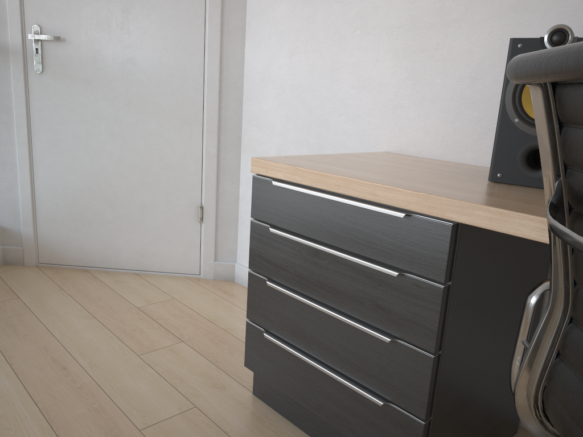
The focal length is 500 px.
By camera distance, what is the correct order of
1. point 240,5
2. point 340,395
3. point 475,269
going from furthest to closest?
point 240,5 → point 340,395 → point 475,269

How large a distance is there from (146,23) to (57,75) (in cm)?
49

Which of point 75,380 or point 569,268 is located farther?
point 75,380

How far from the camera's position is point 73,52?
7.61ft

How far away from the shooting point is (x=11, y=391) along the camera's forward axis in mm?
1525

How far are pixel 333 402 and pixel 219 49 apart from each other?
1.65m

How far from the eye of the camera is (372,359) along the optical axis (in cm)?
115

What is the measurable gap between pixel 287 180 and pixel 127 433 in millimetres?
813

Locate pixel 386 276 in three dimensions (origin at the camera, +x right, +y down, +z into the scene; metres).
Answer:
(0.21, 0.13, 1.09)

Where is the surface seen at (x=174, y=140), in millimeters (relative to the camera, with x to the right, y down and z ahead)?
(-555, -369, 2395)

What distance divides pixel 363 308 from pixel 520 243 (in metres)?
0.41

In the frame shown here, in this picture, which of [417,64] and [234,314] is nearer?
[417,64]

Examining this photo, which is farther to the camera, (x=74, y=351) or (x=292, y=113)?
(x=292, y=113)

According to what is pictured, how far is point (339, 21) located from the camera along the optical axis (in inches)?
73.6

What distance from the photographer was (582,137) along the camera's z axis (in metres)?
0.61

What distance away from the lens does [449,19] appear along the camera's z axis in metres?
1.55

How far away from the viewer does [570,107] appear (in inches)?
24.4

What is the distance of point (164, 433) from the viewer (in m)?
1.38

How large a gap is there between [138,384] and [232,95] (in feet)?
4.38

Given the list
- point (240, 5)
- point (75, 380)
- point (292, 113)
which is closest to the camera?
point (75, 380)

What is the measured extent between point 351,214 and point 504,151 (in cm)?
39

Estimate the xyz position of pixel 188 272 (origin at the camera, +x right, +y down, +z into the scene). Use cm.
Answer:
(-52, 27, 255)

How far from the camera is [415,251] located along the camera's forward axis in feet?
3.38
